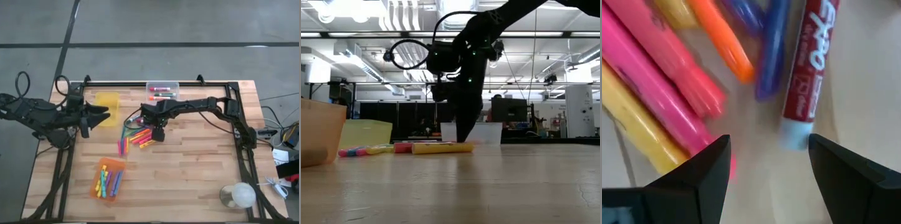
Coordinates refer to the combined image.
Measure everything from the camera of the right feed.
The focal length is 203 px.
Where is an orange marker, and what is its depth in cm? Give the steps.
Pixel: (722, 37)
Edge pixels: (714, 43), (733, 32)
Size in pixels = √((733 − 714)² + (43 − 32)²) = 22 px
True size ≈ 1.2 cm
Distance from the camera = focal length × true size ÷ size in pixels = 203 × 1.2 ÷ 22 = 11.1 cm
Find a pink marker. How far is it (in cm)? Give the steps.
Pixel: (656, 59)
Edge pixels: (655, 62), (681, 41)
Size in pixels = √((681 − 655)² + (62 − 41)²) = 33 px
True size ≈ 1.6 cm
Distance from the camera = focal length × true size ÷ size in pixels = 203 × 1.6 ÷ 33 = 9.8 cm
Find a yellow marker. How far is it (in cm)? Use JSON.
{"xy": [616, 102], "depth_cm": 10.1}
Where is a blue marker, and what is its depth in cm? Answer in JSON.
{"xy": [771, 53], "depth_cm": 10.8}
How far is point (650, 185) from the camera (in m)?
0.059
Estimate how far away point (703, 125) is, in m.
0.111
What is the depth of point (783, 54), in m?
0.111
